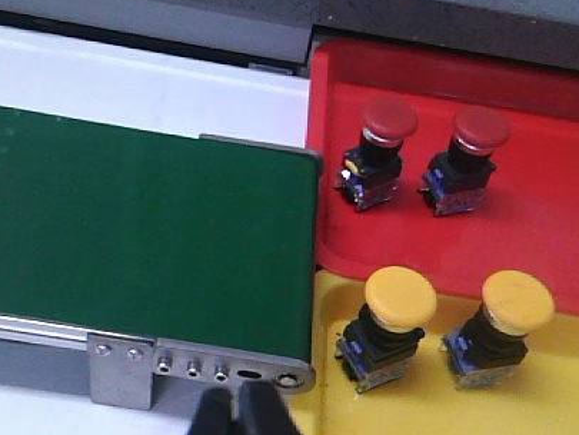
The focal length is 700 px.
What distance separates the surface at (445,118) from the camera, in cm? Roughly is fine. ~60 cm.
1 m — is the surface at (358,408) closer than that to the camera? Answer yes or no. Yes.
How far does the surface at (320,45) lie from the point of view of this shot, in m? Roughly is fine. ~0.59 m.
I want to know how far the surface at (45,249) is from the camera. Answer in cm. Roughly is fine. ~36 cm.
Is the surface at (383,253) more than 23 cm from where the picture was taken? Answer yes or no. Yes.
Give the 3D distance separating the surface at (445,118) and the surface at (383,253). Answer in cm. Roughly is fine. ~17 cm.
